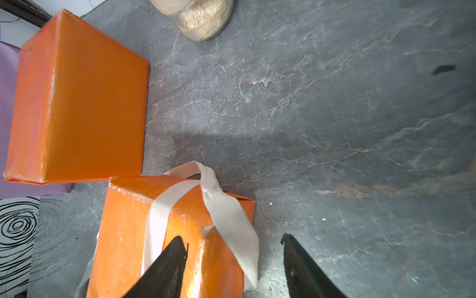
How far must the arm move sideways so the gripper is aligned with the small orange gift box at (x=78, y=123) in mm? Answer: 179 mm to the left
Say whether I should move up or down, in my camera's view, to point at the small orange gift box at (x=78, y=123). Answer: up
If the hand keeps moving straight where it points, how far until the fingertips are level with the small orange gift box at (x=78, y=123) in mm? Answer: 118 mm
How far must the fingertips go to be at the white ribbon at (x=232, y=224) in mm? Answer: 22 mm
